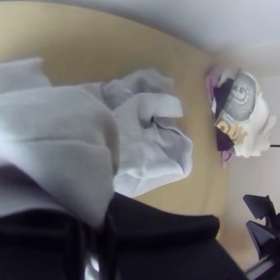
> Which one is less deep in the scene, the spot at (97, 43) or the spot at (176, 33)?
The spot at (97, 43), by the look of it.
> Say how far the spot at (18, 22) is from the spot at (109, 64). Report lengths in cm.
My estimate is 15.5 cm.
> What margin of depth does the spot at (216, 18) have over the spot at (109, 64) (cm)?
About 20.6 cm.
> Find out if the spot at (193, 166) is farther than 100 cm from the camera
Reply YES or NO.
NO
> Q: distance between the spot at (216, 18) and the spot at (155, 94) (cm)?
I get 49.2 cm.
> The spot at (18, 22): less than 30 cm from camera? Reply YES or NO.
YES
> Work out how far the spot at (155, 94) is from the camera's viewpoint. Report lengths in cm.
About 24.4 cm.
